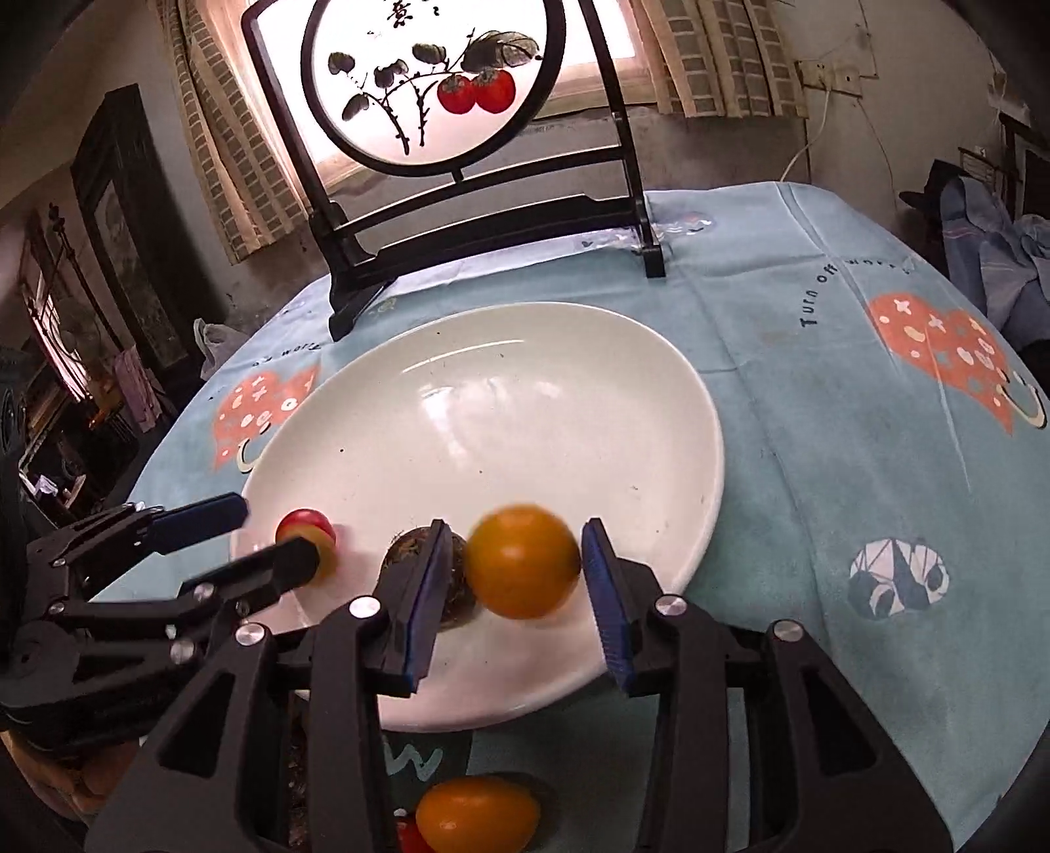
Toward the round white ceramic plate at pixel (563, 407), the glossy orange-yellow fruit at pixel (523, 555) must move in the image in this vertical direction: up.
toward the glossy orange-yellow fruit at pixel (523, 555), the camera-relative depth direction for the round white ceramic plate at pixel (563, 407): closer
